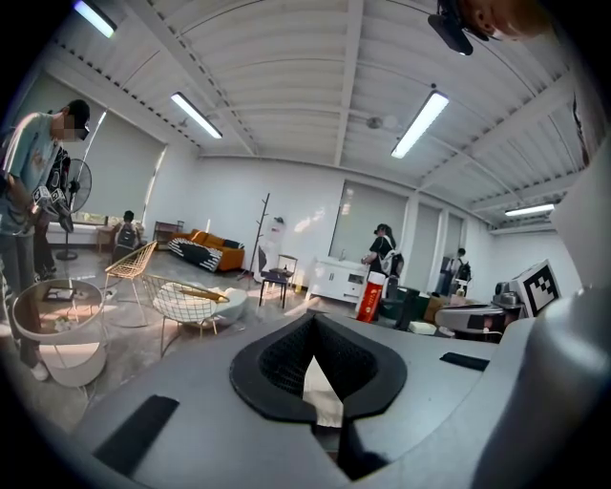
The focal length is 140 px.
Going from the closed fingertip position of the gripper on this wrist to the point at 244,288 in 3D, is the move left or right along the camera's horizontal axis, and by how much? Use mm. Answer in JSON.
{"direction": "left", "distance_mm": 1104}

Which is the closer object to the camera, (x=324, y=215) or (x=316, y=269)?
(x=316, y=269)

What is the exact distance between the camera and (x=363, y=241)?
3.047m

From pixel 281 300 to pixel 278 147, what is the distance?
3147 millimetres

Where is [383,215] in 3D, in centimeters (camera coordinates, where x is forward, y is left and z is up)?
(304.8, -165.4, 65.9)

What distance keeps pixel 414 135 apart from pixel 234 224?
11.900 ft

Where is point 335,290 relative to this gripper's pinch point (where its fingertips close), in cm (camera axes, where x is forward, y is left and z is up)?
(240.0, -44.7, -78.1)

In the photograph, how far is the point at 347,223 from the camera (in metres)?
3.064

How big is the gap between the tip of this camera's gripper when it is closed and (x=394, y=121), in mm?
2177

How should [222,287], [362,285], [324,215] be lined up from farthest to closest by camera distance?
[324,215]
[362,285]
[222,287]

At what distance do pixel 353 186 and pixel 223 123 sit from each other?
304.2 cm

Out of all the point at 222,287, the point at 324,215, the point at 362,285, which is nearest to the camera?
the point at 222,287

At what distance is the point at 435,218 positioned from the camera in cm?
298.2

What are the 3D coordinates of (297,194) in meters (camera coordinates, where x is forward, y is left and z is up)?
(3.038, 0.277, 1.088)

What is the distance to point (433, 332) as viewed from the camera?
46.1 cm

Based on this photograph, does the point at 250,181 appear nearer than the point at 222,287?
No

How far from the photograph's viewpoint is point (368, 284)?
508 mm

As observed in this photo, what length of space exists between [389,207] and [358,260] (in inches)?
55.77

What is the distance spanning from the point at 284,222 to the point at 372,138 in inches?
89.85

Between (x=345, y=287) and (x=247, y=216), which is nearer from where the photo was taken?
(x=345, y=287)

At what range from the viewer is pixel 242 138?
92.36 inches

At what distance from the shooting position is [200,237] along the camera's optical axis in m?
2.925

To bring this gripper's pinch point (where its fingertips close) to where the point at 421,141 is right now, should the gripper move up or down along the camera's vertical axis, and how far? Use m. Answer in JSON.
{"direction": "up", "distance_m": 1.662}

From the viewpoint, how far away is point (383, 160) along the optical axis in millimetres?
2489

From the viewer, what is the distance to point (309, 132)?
7.216ft

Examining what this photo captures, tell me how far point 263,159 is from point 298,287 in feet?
10.052

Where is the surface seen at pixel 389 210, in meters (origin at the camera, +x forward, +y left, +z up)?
(3.046, -1.808, 0.778)
